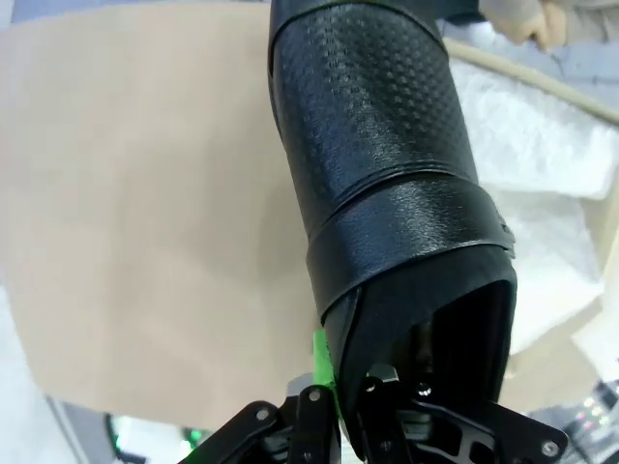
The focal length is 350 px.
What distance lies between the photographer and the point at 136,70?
0.300 meters

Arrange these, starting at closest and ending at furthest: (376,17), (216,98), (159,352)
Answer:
(376,17) < (216,98) < (159,352)

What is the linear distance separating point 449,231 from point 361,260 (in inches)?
1.00

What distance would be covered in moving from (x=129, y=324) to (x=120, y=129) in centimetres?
25.2

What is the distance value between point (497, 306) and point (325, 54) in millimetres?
102

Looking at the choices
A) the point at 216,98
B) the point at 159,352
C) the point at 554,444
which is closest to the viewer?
the point at 554,444

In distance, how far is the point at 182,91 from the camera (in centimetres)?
31.6

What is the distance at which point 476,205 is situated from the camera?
96 millimetres

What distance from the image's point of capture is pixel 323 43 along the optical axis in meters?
0.105

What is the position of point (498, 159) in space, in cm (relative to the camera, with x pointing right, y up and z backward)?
(16.5, 8.4, -28.1)

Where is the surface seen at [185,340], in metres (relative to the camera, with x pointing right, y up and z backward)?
(-0.174, -0.119, -0.432)

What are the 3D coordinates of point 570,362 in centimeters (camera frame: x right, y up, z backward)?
(50.0, -22.1, -53.7)

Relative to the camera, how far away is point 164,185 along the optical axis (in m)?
0.352

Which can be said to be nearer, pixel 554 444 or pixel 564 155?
pixel 554 444

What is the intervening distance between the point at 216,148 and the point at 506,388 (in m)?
0.605

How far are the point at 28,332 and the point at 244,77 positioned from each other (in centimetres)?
49.2

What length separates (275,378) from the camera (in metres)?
0.469

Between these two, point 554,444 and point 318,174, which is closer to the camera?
point 554,444

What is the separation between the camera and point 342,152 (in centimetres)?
10.3

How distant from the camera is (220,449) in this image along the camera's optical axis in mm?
84

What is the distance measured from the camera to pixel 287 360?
0.457 metres

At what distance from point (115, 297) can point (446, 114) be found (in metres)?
0.435

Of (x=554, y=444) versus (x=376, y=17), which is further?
(x=376, y=17)
